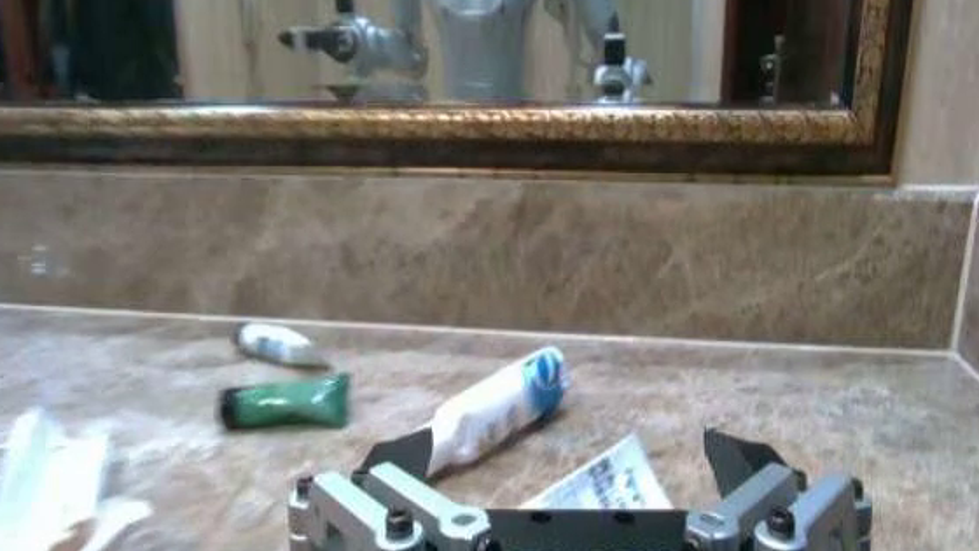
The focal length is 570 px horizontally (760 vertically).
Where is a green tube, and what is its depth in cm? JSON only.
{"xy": [299, 403], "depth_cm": 46.0}
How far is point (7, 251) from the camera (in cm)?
66.0
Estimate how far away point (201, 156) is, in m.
0.611
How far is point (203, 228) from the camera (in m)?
0.626
